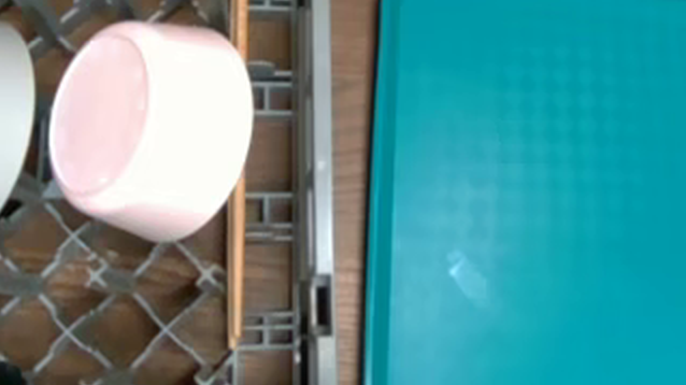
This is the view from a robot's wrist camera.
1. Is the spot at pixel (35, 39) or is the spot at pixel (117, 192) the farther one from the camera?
the spot at pixel (35, 39)
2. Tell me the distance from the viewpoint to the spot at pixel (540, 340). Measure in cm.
44.9 cm
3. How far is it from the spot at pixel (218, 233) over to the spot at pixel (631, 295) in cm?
27.2 cm
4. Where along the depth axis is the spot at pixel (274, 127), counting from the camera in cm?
44.5 cm
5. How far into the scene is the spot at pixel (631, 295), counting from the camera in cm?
46.1 cm
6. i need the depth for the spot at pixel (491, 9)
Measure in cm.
48.7 cm
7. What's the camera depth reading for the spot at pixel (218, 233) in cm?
42.9 cm
